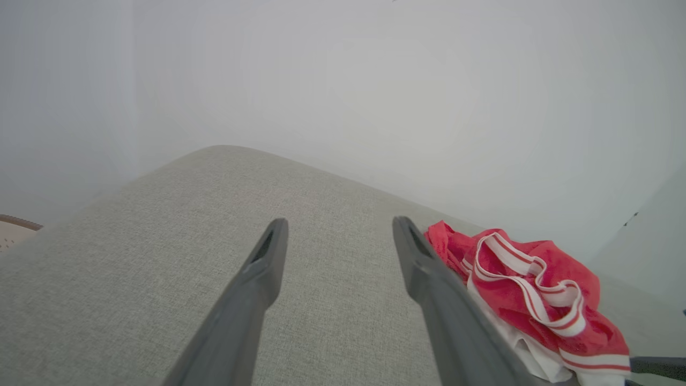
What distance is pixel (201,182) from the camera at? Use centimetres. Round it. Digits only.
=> 37
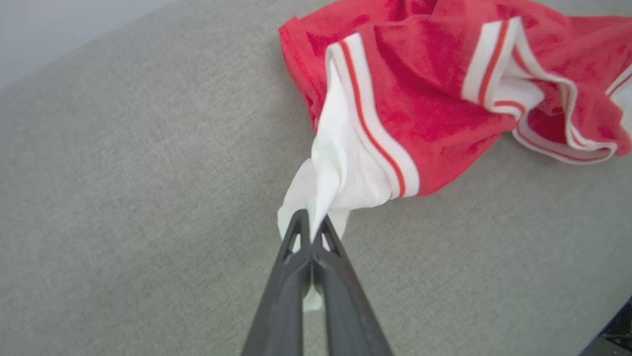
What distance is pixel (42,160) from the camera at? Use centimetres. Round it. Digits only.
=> 21
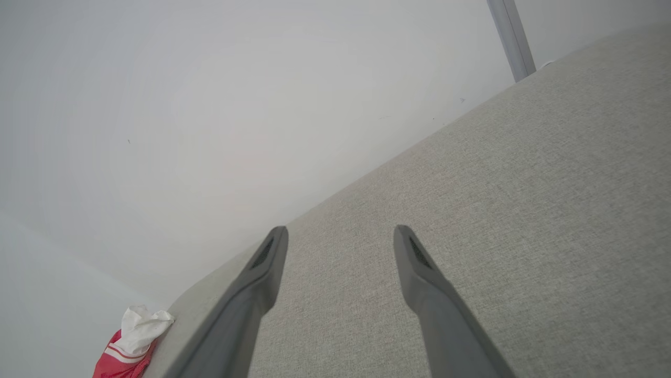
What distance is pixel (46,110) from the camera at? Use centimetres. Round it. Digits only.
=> 54
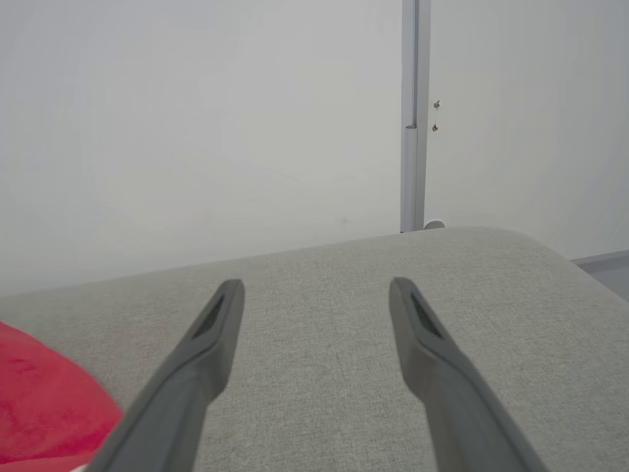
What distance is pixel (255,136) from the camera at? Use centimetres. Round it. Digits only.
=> 54
